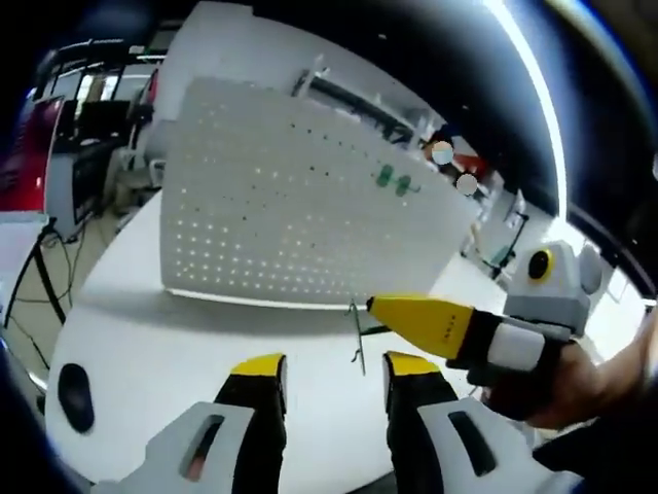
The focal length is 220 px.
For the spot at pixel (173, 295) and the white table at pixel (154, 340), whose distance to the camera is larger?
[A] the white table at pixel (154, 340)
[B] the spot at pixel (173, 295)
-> B
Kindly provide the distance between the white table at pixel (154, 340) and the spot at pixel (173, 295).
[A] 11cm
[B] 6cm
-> A
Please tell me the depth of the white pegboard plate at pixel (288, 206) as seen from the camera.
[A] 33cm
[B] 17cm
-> A
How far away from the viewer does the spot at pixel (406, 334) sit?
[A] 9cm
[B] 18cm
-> A
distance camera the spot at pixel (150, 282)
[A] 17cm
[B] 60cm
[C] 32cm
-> C
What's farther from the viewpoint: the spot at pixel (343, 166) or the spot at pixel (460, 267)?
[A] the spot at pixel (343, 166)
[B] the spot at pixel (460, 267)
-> B
